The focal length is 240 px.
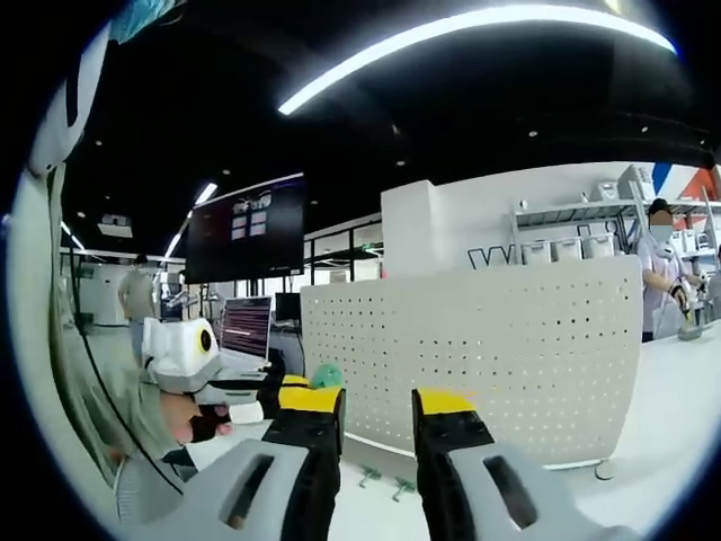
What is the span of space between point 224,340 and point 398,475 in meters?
0.86

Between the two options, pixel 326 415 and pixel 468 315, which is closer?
pixel 326 415

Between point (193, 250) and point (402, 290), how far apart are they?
2.961ft

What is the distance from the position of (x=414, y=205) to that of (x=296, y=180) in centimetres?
240.9

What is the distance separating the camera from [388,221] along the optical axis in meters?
3.15

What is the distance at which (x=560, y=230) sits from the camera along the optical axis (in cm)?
209.2

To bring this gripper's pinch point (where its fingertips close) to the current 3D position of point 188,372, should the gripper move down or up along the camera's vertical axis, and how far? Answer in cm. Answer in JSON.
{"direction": "down", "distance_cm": 2.8}

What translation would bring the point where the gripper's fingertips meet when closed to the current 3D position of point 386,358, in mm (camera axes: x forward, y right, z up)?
(307, 15, -98)

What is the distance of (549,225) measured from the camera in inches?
85.29

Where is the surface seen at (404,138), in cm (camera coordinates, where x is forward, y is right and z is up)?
(242.2, 37.0, 162.6)

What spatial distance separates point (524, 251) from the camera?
6.074 ft

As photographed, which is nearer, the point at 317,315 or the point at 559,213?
the point at 317,315

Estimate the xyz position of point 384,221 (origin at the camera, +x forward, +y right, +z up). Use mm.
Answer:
(3175, 156, 764)

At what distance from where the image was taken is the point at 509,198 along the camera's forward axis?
2419mm

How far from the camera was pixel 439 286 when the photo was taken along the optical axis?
1.258 ft

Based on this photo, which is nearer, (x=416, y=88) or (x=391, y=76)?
(x=391, y=76)

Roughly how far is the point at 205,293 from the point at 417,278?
3.89 meters

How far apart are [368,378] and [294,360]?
7.696 ft

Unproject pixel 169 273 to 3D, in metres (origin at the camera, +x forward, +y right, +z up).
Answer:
(3.977, -4.652, 0.104)

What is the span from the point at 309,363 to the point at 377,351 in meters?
0.22

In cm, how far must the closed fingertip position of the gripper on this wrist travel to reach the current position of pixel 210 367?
19.1

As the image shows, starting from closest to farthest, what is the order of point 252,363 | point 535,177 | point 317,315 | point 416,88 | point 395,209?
point 317,315 → point 252,363 → point 416,88 → point 535,177 → point 395,209

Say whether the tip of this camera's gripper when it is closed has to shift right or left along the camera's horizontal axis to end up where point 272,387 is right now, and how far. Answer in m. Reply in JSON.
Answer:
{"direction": "left", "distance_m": 0.112}

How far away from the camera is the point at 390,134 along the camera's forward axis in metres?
2.36

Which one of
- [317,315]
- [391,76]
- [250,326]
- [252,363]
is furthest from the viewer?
[391,76]

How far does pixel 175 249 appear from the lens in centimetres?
408.0

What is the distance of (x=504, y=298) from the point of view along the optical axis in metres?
0.32
